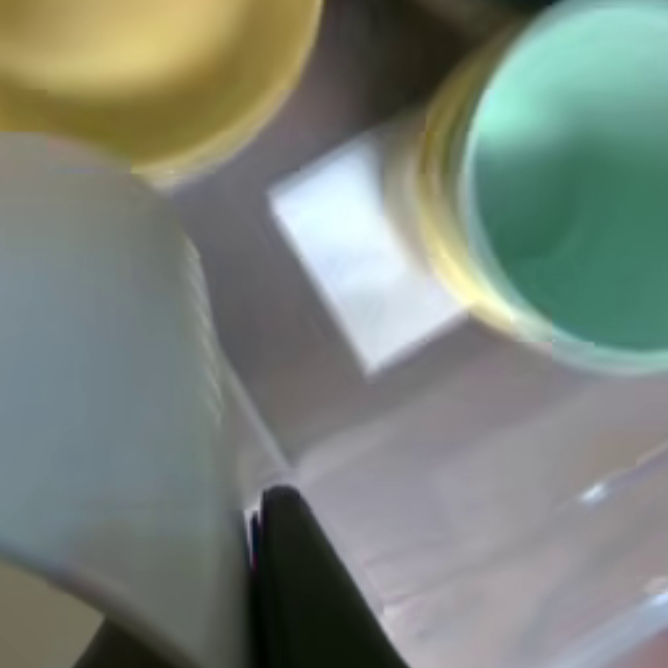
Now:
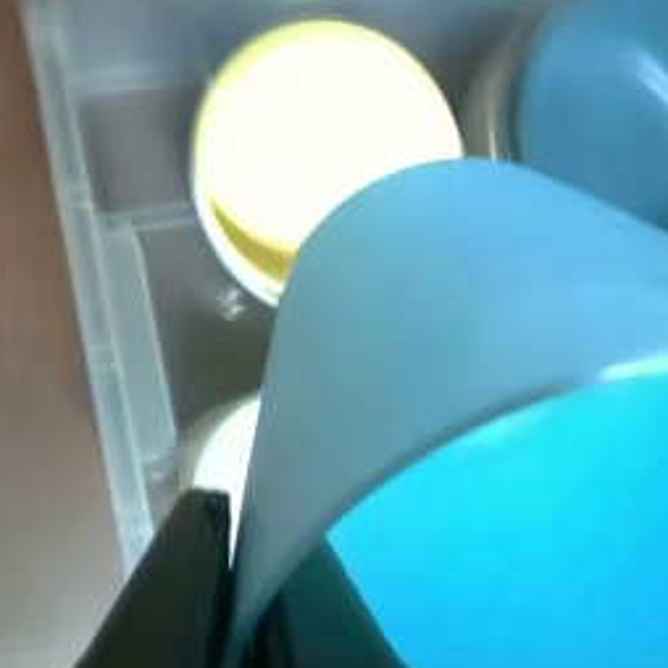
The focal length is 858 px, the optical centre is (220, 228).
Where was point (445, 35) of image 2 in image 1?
out of view
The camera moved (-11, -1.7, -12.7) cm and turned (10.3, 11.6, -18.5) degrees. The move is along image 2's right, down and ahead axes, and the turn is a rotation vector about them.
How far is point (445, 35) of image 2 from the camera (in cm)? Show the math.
In image 1: out of view, so can't triangulate
Depth by eye ≈ 45.0 cm
